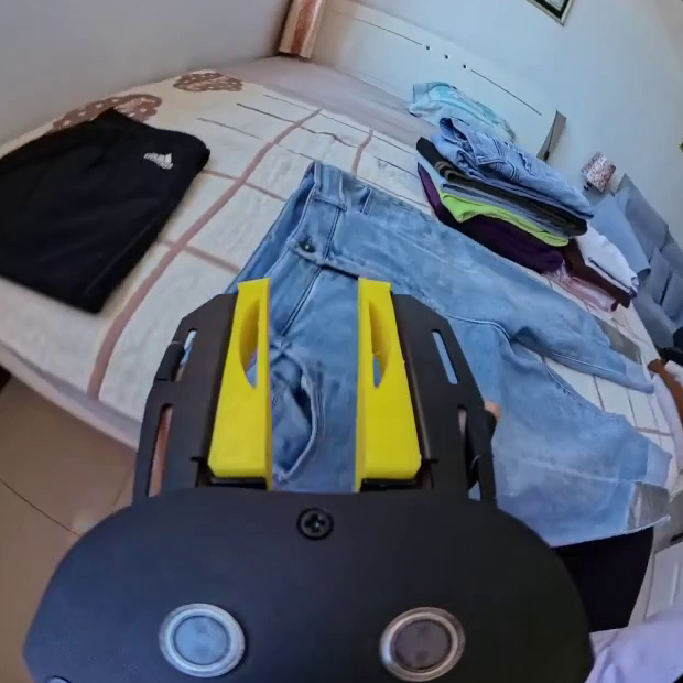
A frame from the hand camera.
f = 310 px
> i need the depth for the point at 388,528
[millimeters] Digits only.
53
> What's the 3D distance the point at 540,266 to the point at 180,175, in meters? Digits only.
0.917
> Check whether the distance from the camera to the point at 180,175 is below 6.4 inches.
no
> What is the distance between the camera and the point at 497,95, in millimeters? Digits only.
1790
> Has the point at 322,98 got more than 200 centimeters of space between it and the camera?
no
